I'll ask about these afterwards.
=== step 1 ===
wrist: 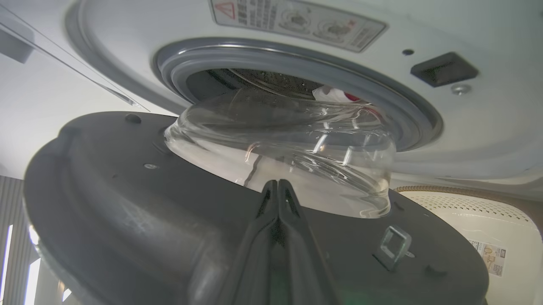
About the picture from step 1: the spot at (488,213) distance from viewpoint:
39.2 cm
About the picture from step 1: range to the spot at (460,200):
40.3 cm
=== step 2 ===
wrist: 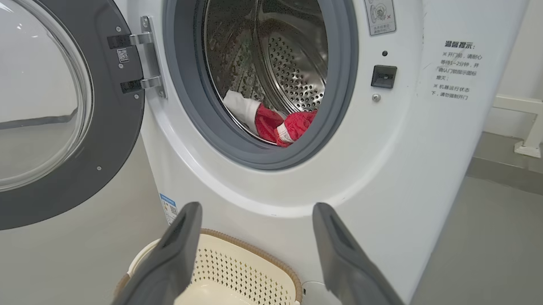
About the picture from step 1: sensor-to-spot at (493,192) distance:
30.4 cm
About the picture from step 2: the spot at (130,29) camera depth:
44.1 cm
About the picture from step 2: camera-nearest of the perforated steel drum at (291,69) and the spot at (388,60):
the spot at (388,60)
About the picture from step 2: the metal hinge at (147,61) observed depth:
47.1 cm
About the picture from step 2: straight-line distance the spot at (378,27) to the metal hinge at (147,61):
37.5 cm
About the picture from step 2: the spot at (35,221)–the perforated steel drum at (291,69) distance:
60.6 cm
